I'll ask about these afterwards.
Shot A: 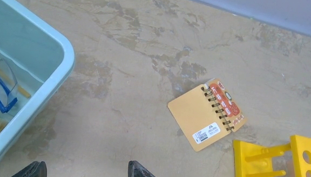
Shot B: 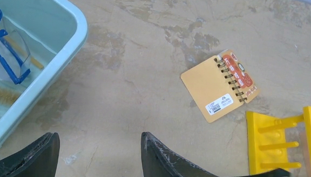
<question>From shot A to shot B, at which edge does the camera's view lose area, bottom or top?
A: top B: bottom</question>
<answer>A</answer>
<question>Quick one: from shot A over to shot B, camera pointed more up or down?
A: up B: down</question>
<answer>B</answer>
